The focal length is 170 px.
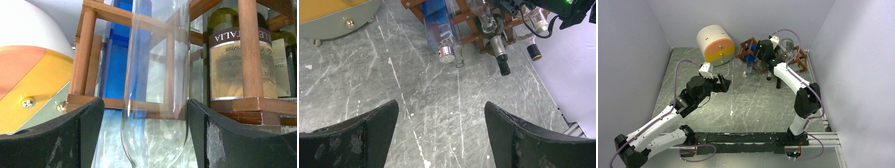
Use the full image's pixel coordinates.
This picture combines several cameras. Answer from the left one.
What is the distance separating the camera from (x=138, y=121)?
0.453 ft

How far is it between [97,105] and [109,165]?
10.6cm

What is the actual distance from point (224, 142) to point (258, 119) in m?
0.05

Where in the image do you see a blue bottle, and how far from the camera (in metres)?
(118,59), 0.252 metres

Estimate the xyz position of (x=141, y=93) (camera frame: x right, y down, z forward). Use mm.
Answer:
(-6, 8, 142)

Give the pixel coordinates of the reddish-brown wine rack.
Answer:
[89,59]

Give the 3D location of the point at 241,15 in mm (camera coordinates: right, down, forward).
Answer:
(73, -54, 128)

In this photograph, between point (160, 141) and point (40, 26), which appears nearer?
point (160, 141)

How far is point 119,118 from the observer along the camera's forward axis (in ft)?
0.74

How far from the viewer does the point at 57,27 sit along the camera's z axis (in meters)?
0.38

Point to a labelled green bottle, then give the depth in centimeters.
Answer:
(232, 59), 16.4 centimeters

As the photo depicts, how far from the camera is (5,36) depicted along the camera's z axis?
246mm

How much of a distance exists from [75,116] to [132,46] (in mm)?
83

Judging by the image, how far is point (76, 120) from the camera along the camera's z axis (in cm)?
9.9

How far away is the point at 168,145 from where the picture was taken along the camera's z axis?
13.4 cm

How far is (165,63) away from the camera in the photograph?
14.6 centimetres

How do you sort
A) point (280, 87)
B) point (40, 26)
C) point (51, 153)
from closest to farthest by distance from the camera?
point (51, 153) < point (280, 87) < point (40, 26)

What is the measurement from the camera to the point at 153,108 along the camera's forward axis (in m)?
0.14

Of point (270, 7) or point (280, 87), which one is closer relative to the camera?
point (270, 7)

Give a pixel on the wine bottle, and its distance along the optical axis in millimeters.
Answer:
(156, 67), 145 millimeters

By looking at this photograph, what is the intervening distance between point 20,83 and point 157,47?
264mm
